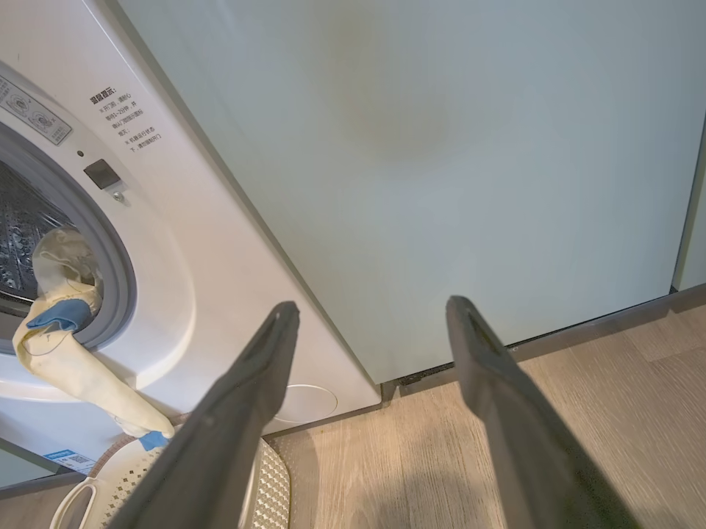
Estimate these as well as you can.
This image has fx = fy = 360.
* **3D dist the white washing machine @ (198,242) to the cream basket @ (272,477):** 348 millimeters
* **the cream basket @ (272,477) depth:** 494 millimeters
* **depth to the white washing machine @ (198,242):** 353 millimeters
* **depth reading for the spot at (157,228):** 359 millimeters
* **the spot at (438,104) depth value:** 283 millimeters
